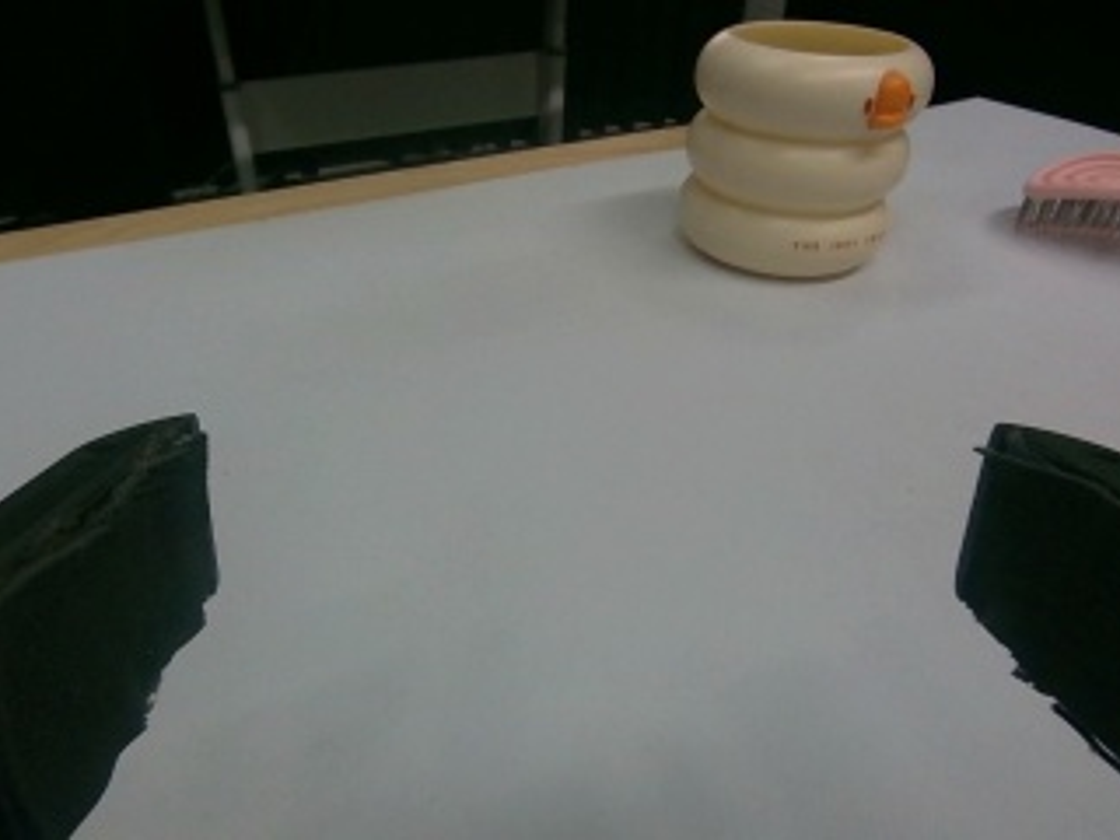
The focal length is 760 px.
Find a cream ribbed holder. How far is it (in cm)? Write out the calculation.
Location: (810, 85)
Edge pixels: (691, 133), (906, 163)
Apparent size = sqrt((906 - 691)^2 + (163 - 133)^2) = 217 px
Actual size: about 9.6 cm
Depth = focal length * actual size / apparent size = 760 * 9.6 / 217 = 33.6 cm
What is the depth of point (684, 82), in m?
1.99
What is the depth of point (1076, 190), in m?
0.39
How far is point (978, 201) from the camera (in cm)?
45.2
